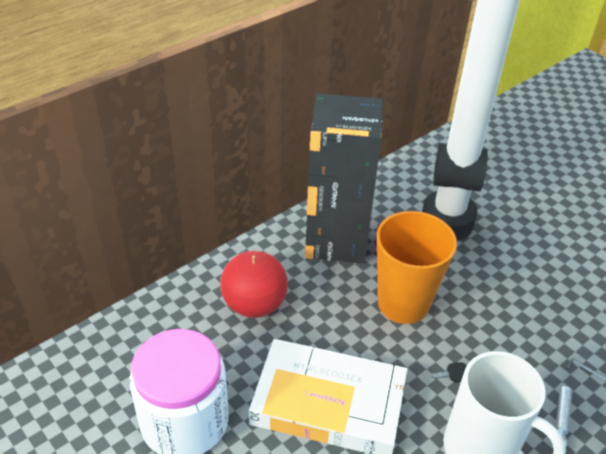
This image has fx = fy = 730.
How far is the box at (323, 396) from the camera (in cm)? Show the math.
Actual size ≈ 14.4 cm
Opposite edges: (258, 382), (399, 413)
Apparent size = √((399 − 258)² + (413 − 382)²) = 144 px
Depth = focal length × actual size / apparent size = 730 × 14.4 / 144 = 73.0 cm
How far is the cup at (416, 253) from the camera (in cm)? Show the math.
Actual size ≈ 12.6 cm
Opposite edges: (416, 212), (416, 322)
Apparent size = 322 − 212 = 110 px
Depth = focal length × actual size / apparent size = 730 × 12.6 / 110 = 83.6 cm
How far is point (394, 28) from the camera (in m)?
1.339
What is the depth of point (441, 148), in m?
0.874
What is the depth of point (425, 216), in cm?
81.2
